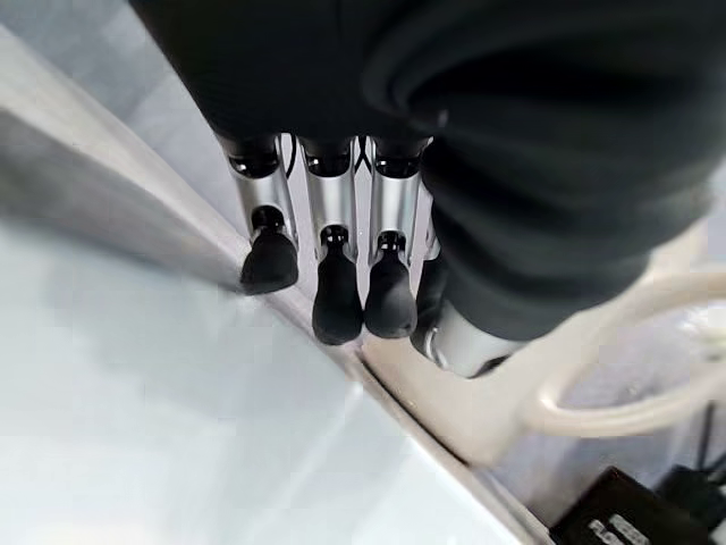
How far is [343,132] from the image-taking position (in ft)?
0.24

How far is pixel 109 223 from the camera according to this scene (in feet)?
0.32

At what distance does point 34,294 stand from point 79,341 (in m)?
0.01

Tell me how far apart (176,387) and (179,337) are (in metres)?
0.01

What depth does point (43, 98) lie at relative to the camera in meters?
0.14

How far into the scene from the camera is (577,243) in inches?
2.41

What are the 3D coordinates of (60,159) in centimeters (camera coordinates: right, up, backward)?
(-8.9, 3.9, -10.2)

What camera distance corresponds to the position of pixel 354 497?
0.11 meters

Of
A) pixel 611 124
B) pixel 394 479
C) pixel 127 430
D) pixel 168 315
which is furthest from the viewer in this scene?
pixel 394 479

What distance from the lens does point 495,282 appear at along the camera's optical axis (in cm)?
7.7

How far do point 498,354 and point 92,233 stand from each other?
113 mm

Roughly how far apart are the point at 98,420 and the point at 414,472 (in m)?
0.10

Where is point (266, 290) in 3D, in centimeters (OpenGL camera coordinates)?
(-3.7, 0.1, -12.4)

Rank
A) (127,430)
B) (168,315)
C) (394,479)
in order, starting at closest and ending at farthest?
(127,430), (168,315), (394,479)

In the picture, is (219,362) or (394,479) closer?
(219,362)

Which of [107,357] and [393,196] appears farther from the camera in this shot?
[393,196]

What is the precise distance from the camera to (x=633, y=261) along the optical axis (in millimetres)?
64

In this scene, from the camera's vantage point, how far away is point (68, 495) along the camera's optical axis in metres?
0.06

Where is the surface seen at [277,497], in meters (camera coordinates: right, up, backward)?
(-0.023, -0.051, -0.090)

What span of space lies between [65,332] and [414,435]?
0.11m

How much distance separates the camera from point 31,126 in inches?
4.10

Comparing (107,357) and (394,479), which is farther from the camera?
(394,479)

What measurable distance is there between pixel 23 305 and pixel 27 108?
9.5 cm
